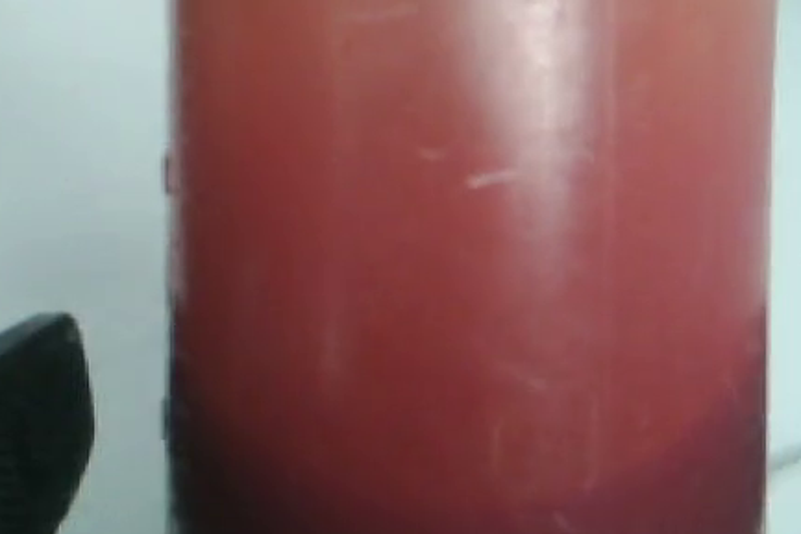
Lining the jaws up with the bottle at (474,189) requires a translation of 1 millimetre to the right and 44 millimetres up.
